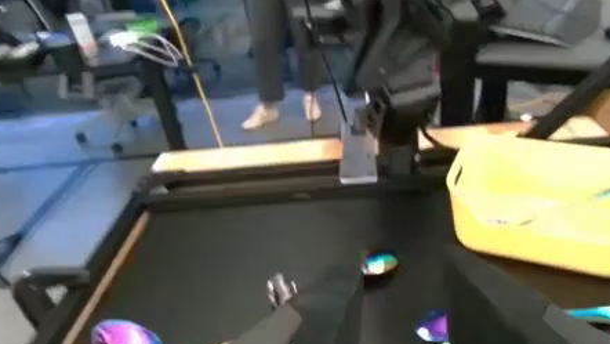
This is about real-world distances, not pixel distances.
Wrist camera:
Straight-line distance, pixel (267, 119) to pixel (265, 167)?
214.9cm

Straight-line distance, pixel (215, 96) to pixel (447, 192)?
299.1cm

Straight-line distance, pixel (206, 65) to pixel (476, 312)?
368.5cm

